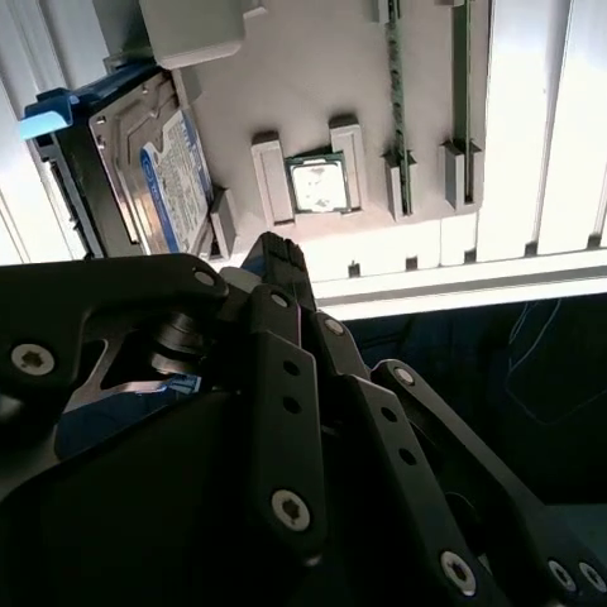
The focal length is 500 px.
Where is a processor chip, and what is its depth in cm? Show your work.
Location: (319, 182)
Edges: (314, 156), (322, 212)
Span in pixels = √((322 - 314)² + (212 - 156)²) = 57 px
Physical span ≈ 3.6 cm
Depth = focal length × physical span / span in pixels = 500 × 3.6 / 57 = 31.6 cm
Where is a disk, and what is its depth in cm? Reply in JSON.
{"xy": [156, 172], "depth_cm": 21.6}
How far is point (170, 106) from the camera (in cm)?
25.2
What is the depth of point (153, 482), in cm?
6.9
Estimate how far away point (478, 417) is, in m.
1.512
